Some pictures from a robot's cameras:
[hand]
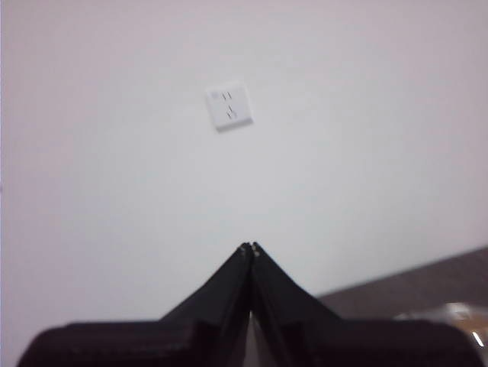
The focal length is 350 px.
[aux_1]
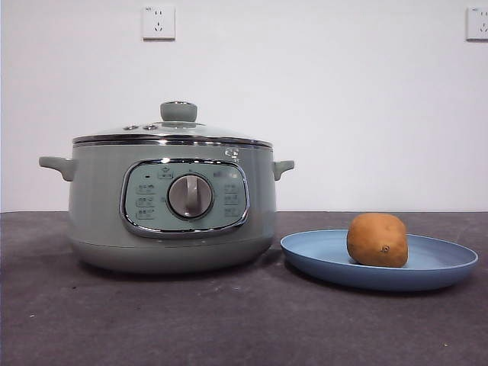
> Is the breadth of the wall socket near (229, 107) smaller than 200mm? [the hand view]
Yes.
